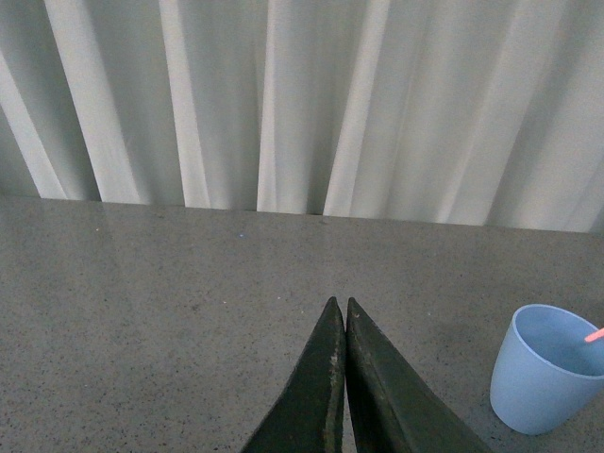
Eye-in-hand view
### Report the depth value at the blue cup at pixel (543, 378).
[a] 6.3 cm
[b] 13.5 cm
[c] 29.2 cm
c

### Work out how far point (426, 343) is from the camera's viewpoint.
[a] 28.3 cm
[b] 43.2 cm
b

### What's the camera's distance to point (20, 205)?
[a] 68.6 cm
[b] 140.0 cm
a

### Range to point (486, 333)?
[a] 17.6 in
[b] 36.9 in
a

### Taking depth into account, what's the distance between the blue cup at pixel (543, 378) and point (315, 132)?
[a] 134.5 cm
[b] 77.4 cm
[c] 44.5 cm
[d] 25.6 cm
c

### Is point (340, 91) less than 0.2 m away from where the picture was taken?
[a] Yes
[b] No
b

